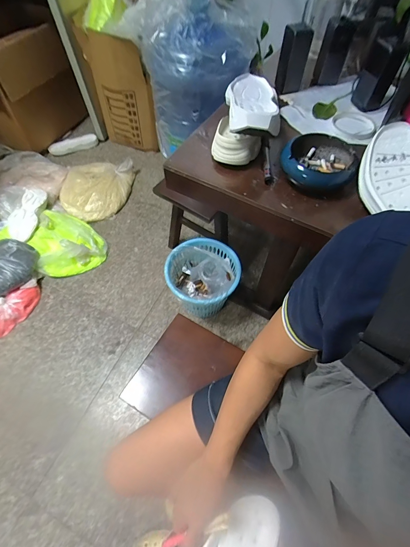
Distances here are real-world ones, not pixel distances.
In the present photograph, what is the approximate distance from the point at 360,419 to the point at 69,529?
897 mm

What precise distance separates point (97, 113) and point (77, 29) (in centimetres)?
35.4

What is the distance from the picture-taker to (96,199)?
1.370 m

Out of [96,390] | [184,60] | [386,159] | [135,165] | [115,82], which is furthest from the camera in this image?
[135,165]

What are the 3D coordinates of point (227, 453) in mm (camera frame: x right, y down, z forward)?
(35, 280, 445)

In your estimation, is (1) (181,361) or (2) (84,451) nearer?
(1) (181,361)

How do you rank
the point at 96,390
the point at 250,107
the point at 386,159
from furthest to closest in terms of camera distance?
the point at 96,390
the point at 250,107
the point at 386,159

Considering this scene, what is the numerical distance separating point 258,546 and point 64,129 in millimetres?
1875

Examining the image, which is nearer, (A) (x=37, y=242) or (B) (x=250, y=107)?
(B) (x=250, y=107)

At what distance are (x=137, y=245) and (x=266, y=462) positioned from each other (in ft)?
3.483

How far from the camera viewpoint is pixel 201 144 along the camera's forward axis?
2.944 ft

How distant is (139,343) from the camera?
109.4cm

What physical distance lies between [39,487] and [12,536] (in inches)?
4.66

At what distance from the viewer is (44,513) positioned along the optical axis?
2.734 feet

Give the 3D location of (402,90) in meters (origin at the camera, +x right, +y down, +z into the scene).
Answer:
(0.508, -0.470, 0.735)

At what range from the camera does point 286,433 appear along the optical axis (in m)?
0.437

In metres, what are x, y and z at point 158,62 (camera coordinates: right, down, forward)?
(-0.109, -0.494, 0.670)

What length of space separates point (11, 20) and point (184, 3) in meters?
1.207

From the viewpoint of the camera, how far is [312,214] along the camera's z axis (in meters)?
0.534

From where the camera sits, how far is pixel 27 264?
1.163 m

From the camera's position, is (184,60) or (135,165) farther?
(135,165)

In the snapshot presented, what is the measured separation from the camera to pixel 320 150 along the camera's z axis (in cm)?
58.4

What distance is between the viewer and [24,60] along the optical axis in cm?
124.7
